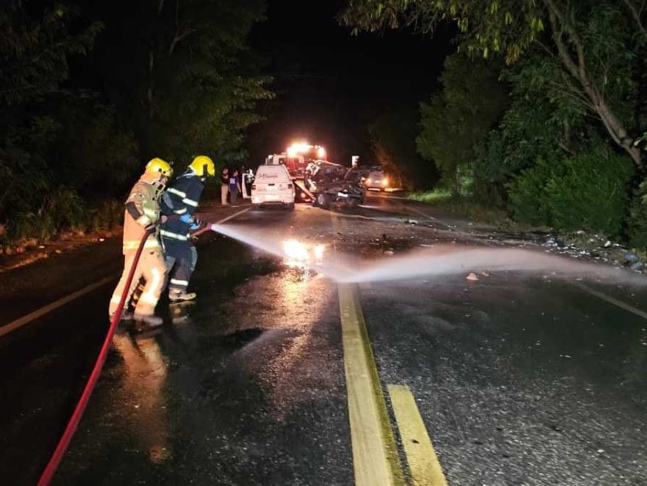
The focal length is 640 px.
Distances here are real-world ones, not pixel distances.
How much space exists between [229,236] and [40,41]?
581 cm

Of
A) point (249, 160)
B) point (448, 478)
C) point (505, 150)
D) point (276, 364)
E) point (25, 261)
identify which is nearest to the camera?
point (448, 478)

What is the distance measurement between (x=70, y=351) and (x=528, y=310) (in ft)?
16.8

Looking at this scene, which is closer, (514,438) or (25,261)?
(514,438)

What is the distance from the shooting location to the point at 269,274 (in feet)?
32.2

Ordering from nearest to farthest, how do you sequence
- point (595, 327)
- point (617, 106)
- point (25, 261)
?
1. point (595, 327)
2. point (25, 261)
3. point (617, 106)

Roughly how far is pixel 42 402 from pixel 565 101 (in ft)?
42.5

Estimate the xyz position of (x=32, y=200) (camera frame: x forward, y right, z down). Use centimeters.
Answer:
(1505, -693, -101)

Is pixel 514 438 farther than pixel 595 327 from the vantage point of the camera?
No

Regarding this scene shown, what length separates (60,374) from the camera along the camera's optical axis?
5.17 m

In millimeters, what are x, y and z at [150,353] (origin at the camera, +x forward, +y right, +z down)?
(5734, -1558, 991)

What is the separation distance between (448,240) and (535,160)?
262 inches

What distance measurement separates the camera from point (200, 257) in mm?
11686

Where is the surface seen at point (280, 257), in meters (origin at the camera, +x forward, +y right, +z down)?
(11.60, -0.79, 0.26)

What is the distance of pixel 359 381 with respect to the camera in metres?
5.01

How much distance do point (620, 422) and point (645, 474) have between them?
0.76m

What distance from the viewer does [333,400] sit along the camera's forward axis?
4640 mm

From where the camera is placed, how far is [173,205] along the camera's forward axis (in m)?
7.63

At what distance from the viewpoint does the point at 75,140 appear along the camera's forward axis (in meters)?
16.0

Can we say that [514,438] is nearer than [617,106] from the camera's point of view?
Yes

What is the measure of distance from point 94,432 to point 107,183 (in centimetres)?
1738

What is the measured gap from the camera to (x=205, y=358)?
558 centimetres

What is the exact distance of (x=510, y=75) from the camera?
607 inches
